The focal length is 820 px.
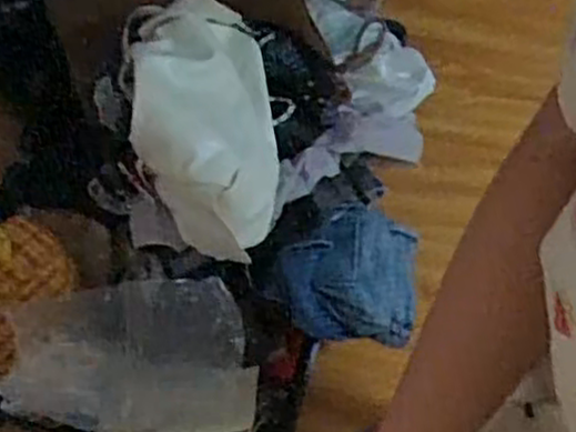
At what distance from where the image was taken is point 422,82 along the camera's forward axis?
1211 millimetres

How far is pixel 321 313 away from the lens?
117.1 centimetres

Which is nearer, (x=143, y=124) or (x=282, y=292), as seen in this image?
(x=143, y=124)

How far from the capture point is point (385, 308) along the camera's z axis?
119.9 centimetres

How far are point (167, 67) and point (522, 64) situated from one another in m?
0.622

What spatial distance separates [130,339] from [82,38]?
52.8 cm

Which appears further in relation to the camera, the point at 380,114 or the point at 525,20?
the point at 525,20

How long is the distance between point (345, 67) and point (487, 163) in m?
0.310

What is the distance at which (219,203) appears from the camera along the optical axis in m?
0.997

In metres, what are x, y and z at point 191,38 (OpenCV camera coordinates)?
(-0.129, -0.236, 1.096)

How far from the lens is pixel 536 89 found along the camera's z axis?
1.362 metres

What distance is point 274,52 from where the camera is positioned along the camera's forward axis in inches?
46.97

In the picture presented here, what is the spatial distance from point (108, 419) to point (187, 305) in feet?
0.640

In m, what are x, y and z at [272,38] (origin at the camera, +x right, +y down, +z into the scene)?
(-0.023, -0.257, 1.198)

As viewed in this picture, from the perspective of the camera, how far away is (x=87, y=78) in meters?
1.349

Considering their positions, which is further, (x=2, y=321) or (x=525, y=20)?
(x=525, y=20)

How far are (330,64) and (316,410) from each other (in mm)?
521

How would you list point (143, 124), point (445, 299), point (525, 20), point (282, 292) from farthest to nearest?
1. point (525, 20)
2. point (282, 292)
3. point (143, 124)
4. point (445, 299)

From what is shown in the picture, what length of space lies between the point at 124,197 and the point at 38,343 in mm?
262

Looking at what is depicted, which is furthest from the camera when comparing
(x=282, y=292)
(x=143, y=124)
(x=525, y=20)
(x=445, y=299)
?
(x=525, y=20)

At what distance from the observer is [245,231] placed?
43.10 inches

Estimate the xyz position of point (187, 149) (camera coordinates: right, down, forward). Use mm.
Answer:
(-131, -86, 1063)

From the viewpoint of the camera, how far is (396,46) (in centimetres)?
122.8
